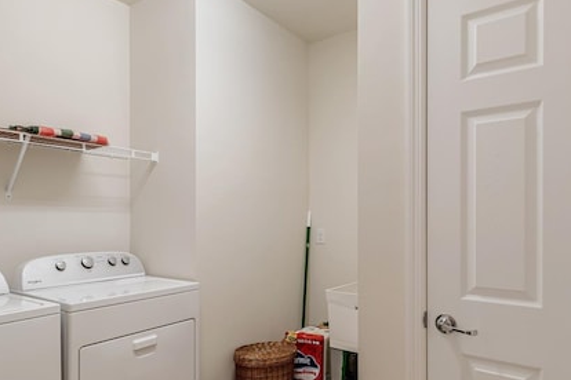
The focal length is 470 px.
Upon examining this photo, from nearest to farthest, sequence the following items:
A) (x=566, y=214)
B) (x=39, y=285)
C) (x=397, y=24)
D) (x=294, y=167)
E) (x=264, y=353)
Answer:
1. (x=566, y=214)
2. (x=397, y=24)
3. (x=39, y=285)
4. (x=264, y=353)
5. (x=294, y=167)

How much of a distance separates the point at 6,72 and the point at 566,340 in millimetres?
2739

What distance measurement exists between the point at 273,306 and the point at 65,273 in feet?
4.61

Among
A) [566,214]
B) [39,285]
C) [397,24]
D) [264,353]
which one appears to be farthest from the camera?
[264,353]

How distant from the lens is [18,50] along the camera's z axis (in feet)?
8.20

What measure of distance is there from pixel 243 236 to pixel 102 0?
171 centimetres

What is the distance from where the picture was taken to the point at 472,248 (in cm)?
153

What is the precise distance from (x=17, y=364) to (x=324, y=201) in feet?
7.60

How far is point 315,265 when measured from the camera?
11.7ft

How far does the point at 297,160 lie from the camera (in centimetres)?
353

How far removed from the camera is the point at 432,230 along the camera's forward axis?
1.60 meters

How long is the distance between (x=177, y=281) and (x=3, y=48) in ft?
5.00

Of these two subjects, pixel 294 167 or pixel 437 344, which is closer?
pixel 437 344

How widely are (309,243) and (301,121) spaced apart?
3.07 feet

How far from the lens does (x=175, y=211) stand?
273cm

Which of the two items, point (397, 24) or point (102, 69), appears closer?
point (397, 24)

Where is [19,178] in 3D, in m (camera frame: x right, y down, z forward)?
(-1.42, -0.06, 2.47)

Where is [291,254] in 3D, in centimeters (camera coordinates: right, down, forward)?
(4, 48, 344)

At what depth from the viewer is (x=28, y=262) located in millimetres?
2291

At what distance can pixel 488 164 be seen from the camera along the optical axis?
4.96 ft

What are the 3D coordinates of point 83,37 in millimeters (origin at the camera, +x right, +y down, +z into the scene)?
(-1208, -905, 2810)

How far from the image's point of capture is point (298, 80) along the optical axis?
11.8 ft
